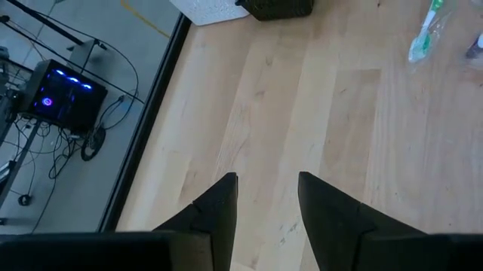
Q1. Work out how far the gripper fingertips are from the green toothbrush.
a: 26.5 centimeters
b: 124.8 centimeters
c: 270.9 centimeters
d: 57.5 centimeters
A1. a: 26.5 centimeters

